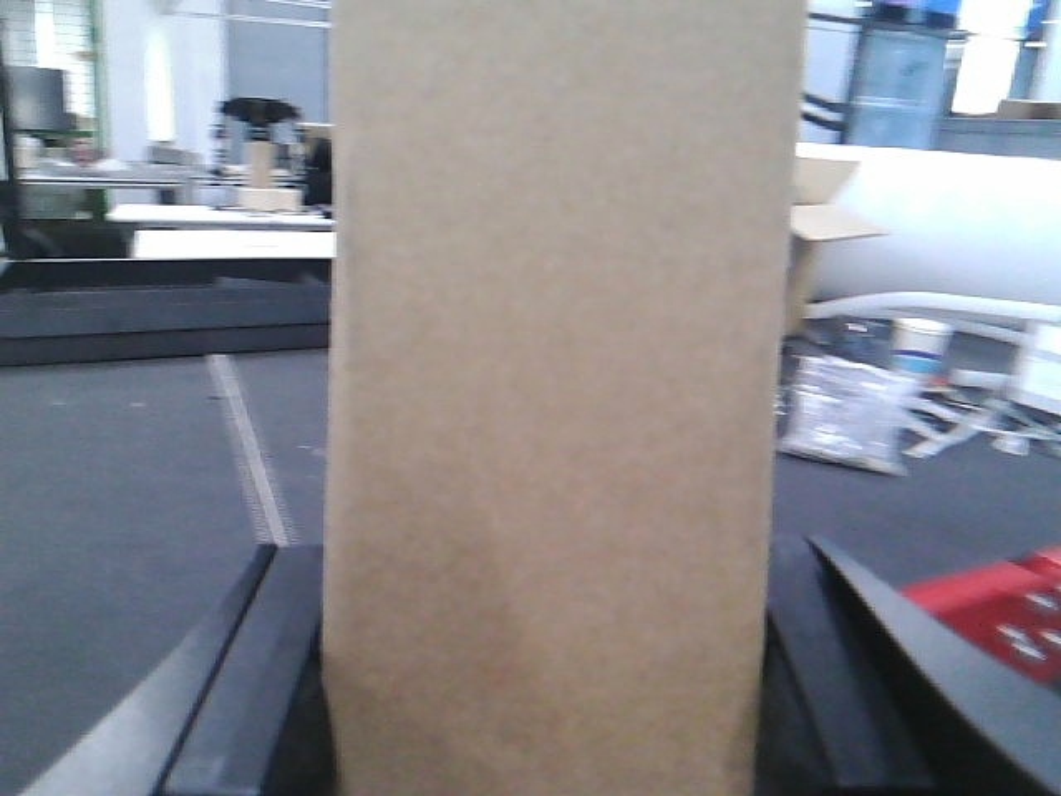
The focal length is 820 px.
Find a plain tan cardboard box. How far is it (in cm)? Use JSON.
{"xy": [566, 173], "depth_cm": 8.5}
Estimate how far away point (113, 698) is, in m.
0.526
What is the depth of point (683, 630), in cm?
8.9
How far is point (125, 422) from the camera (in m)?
0.977
